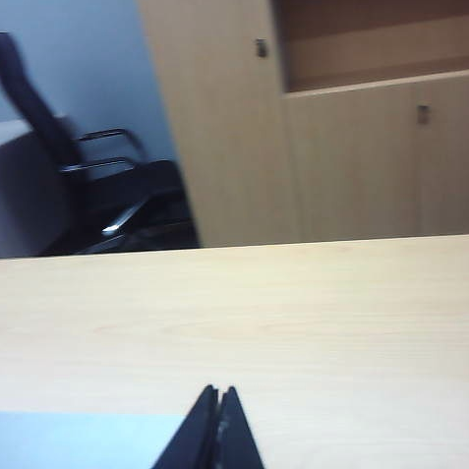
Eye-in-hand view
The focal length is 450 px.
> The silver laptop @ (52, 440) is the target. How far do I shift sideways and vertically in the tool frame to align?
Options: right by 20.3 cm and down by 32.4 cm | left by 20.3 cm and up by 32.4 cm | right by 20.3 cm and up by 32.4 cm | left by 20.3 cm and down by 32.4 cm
left by 20.3 cm and down by 32.4 cm
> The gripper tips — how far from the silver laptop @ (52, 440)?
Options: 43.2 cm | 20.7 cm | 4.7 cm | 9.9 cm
43.2 cm
